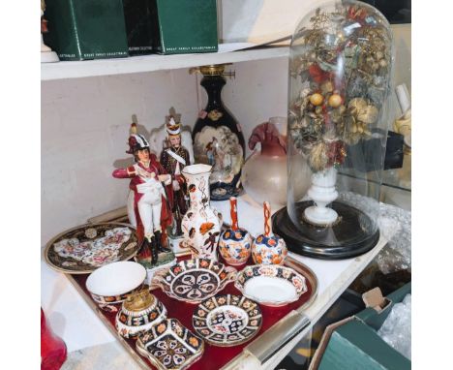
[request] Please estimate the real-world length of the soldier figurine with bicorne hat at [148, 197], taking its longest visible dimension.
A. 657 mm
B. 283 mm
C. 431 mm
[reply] B
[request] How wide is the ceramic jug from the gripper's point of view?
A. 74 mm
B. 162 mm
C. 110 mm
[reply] A
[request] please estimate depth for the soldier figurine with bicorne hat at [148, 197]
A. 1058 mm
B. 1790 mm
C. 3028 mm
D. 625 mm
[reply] A
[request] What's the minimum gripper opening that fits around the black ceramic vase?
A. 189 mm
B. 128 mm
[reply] B
